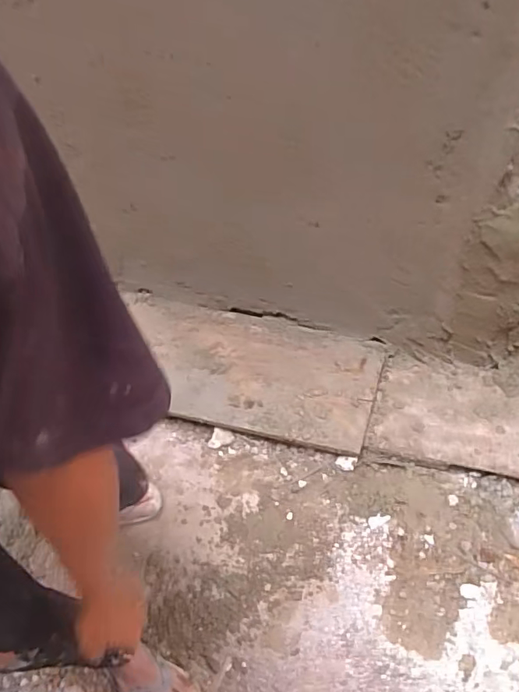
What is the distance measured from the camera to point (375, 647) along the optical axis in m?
0.900

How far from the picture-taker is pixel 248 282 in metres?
1.305

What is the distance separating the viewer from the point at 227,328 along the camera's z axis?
1384 mm

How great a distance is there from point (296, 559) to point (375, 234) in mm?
699

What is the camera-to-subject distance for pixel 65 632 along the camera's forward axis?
28.53 inches

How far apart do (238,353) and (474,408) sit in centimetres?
59.1

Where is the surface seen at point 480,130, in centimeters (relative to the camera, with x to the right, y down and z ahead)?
(35.9, -32.7, 88.5)

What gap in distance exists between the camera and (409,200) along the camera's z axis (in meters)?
1.016

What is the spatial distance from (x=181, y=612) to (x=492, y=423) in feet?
2.686

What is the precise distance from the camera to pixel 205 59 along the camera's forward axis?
0.989 meters

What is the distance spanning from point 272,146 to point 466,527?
85.2cm

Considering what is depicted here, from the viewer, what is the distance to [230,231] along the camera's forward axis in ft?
3.957

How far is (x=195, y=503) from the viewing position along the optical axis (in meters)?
1.174

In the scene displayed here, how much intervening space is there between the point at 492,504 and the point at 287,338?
641 mm

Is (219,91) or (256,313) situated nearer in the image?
(219,91)

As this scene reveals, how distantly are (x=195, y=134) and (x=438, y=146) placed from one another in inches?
17.33

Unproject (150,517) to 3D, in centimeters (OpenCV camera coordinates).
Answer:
(-25.2, 40.8, 116.4)

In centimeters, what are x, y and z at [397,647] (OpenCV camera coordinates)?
(27.4, 60.3, 89.2)

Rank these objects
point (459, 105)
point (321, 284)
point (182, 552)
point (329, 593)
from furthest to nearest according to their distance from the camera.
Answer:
point (321, 284)
point (182, 552)
point (329, 593)
point (459, 105)

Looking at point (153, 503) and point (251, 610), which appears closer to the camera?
point (251, 610)

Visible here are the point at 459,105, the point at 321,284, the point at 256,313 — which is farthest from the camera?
the point at 256,313

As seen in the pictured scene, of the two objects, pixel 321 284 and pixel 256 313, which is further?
pixel 256 313

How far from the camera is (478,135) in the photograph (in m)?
0.891
